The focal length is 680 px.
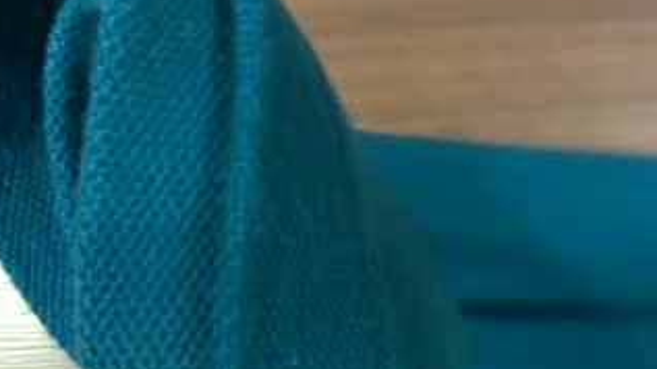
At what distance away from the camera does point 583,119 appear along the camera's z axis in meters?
0.335

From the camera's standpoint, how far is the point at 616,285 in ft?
1.044

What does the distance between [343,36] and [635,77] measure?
14.3 cm

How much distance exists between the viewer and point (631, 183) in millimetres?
328

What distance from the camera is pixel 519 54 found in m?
0.336

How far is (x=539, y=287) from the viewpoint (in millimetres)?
315

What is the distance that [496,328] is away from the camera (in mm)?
306

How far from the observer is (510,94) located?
333 mm

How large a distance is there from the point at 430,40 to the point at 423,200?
78 millimetres

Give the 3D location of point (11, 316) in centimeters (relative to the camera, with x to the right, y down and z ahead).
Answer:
(-14.7, 6.1, 29.6)

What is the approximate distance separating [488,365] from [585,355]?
4.4 cm

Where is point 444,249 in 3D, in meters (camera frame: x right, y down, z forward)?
(0.052, 0.030, 0.314)

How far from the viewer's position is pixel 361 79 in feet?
1.069

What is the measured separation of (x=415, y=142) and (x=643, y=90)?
0.114 metres

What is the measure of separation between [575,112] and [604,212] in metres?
0.050

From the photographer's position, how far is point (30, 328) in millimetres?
297

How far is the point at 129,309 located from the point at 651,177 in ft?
1.041

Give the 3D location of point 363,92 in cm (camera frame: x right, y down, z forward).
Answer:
(1.6, -4.4, 32.5)
